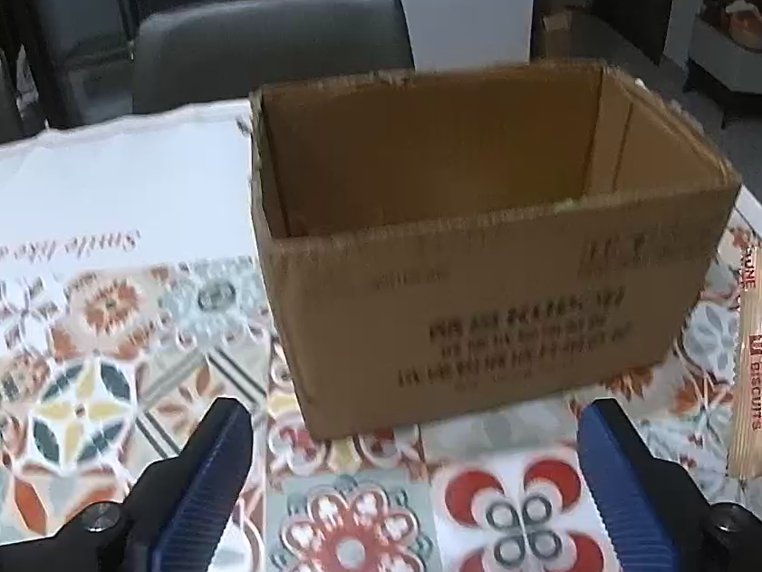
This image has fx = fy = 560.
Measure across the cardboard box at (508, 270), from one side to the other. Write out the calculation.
Real span ~ 19.7 cm
Edge pixels: (471, 71), (532, 395)
Span in the image = sqrt((532 - 471)**2 + (395 - 71)**2) = 330 px
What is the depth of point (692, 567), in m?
0.068
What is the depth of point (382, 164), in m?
0.352
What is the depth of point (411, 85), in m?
0.320
